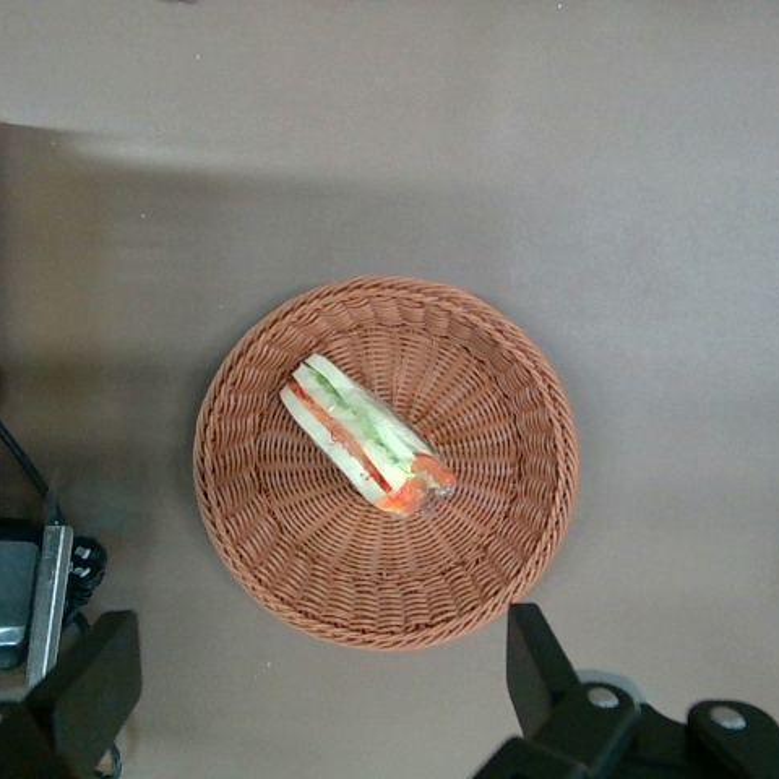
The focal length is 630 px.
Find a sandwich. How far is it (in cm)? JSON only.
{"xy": [367, 437], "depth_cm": 43.1}
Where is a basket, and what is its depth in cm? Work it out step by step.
Position in the image: (268, 550)
Endpoints: (193, 464), (578, 464)
Apparent size = 578 - 193 = 385 px
Physical size ≈ 29.4 cm
Distance = focal length × physical size / apparent size = 630 × 29.4 / 385 = 48.1 cm
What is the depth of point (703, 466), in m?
0.541
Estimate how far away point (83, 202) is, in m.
0.505
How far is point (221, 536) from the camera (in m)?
0.489
